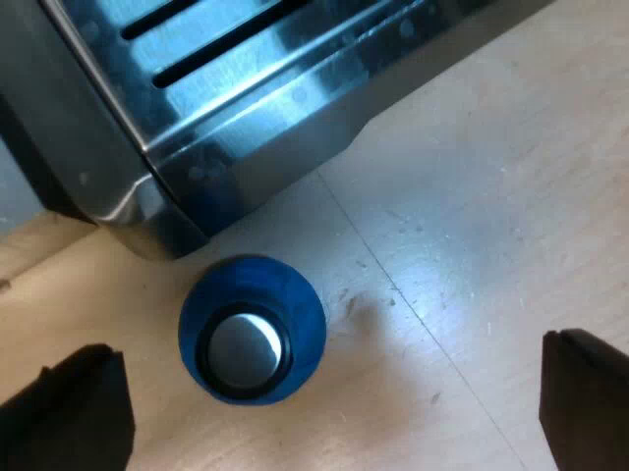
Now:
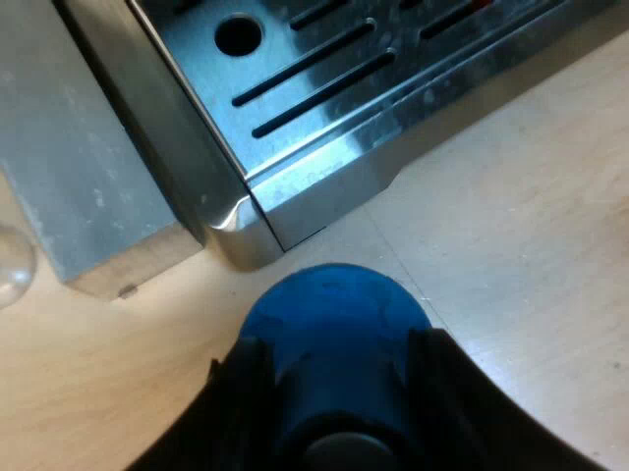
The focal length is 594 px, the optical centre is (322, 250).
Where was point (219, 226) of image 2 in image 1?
[108, 216]
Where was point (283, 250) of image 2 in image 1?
[207, 235]
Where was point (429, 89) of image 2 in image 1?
[407, 18]
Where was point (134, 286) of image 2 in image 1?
[5, 280]
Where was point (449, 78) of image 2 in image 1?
[434, 3]
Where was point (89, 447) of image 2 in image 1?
out of view
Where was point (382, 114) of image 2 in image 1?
[342, 53]
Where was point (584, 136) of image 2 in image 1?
[593, 73]
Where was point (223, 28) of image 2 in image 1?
out of view
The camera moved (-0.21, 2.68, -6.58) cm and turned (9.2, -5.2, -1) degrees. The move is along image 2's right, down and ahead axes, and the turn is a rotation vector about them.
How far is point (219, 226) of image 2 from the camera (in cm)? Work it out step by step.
In image 1: (108, 216)
Lens distortion: small
Corrected for the turn = (108, 216) rotated by (-9.2, 5.2, 1) degrees = (166, 308)
Parallax in y = 308 - 226 = 82 px
Pixels from centre = 308 - 250 = 58 px
Depth = (focal length * move down - pixels from centre * move ahead) / parallax = (594 * 2.68 - 58 * (-6.58)) / 82 = (1591.92 - (-381.64)) / 82 = 1973.56 / 82 = 24.1 cm
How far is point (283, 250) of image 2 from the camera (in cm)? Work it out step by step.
In image 1: (207, 235)
Lens distortion: small
Corrected for the turn = (207, 235) rotated by (-9.2, 5.2, 1) degrees = (261, 329)
Parallax in y = 329 - 250 = 79 px
Pixels from centre = 329 - 250 = 79 px
Depth = (focal length * move down - pixels from centre * move ahead) / parallax = (594 * 2.68 - 79 * (-6.58)) / 79 = (1591.92 - (-519.82)) / 79 = 2111.74 / 79 = 26.7 cm
